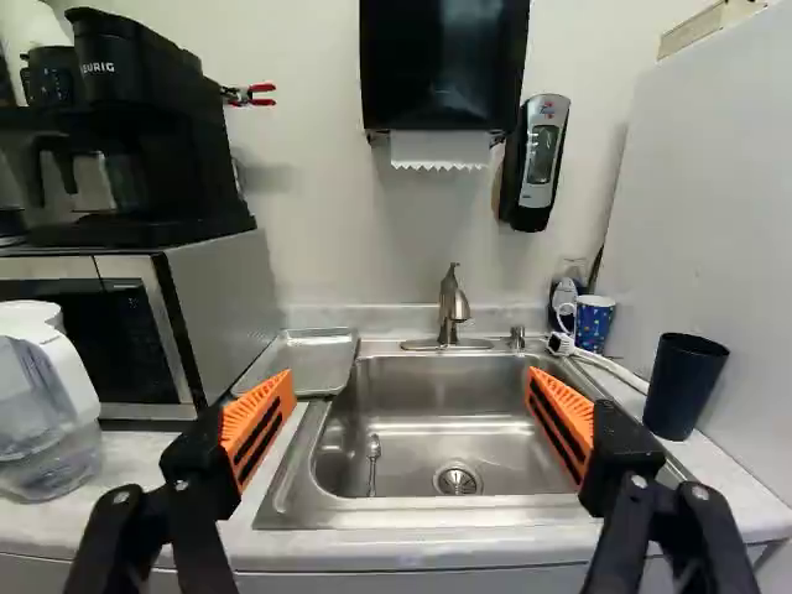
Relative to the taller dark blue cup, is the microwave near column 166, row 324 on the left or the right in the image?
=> left
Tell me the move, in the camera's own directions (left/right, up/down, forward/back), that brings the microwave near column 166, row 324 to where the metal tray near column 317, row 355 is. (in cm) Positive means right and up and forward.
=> (13.5, -9.9, 32.6)
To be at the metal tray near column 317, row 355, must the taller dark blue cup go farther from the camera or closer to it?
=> farther
